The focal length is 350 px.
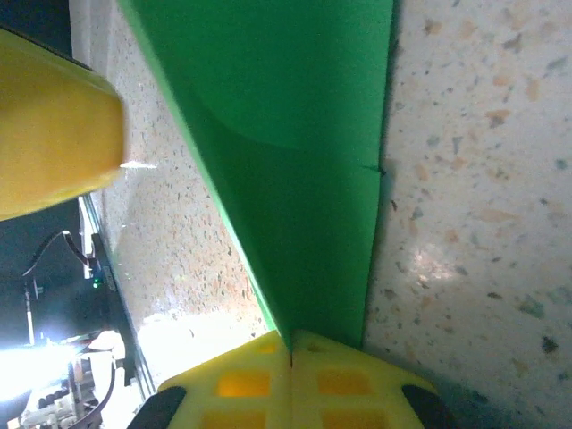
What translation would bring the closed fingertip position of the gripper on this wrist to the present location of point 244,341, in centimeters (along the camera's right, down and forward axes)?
(-1.8, 1.3, 4.2)

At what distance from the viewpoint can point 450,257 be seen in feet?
0.20

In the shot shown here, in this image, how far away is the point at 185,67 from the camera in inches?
2.65

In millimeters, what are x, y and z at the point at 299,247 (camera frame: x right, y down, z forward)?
(3, 7, 82)

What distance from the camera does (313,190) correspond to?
0.258 ft

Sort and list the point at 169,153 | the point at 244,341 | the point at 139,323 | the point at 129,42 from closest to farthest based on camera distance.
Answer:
the point at 244,341
the point at 169,153
the point at 129,42
the point at 139,323

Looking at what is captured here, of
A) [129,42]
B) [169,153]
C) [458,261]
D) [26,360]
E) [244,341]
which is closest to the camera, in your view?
[458,261]

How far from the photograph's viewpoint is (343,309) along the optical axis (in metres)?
0.08

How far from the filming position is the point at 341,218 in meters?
0.08

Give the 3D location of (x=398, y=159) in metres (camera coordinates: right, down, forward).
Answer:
(0.022, -0.012, 0.069)

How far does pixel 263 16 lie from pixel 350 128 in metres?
0.03

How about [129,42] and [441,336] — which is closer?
[441,336]

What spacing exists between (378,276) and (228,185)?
3.8cm

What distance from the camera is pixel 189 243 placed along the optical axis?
17.4 centimetres

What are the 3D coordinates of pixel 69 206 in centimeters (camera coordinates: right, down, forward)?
(-38.7, -2.0, 61.6)

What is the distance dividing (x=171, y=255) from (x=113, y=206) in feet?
0.62

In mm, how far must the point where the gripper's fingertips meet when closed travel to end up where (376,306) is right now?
28

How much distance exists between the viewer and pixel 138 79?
218mm

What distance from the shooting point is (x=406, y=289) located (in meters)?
0.07

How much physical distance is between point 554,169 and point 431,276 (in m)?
0.03

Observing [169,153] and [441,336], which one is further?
[169,153]

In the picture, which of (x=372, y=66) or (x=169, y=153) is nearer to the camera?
(x=372, y=66)

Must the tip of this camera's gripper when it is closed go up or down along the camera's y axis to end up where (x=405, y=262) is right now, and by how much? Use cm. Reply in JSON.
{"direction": "up", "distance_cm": 2.6}

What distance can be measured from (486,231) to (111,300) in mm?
409

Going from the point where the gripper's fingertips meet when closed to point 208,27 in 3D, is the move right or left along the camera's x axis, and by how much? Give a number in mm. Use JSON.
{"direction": "left", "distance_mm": 17}

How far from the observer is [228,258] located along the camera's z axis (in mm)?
139

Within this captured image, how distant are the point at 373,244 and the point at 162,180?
15.5 cm
